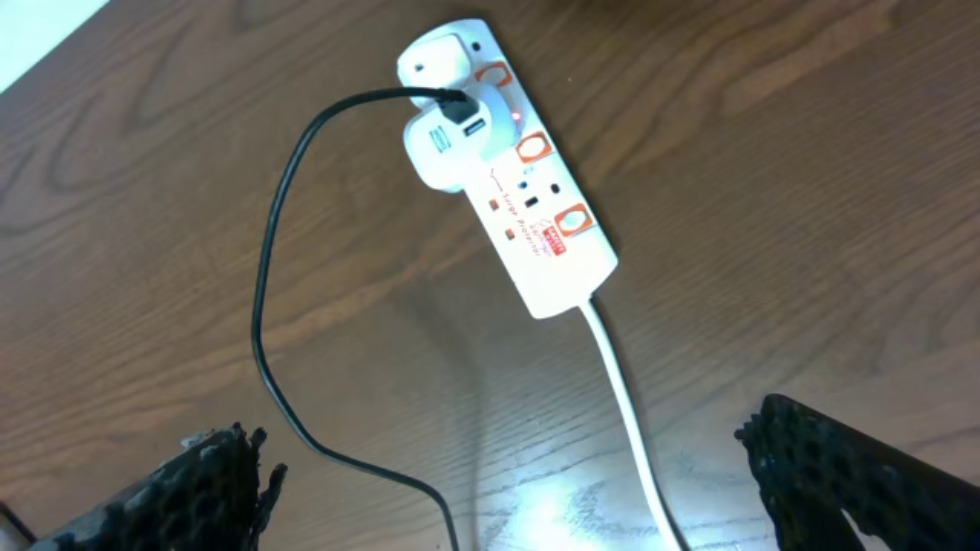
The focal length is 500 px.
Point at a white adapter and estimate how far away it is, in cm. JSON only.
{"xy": [487, 155], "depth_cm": 30.2}
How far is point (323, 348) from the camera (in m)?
0.387
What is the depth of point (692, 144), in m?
0.318
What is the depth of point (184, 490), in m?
0.073
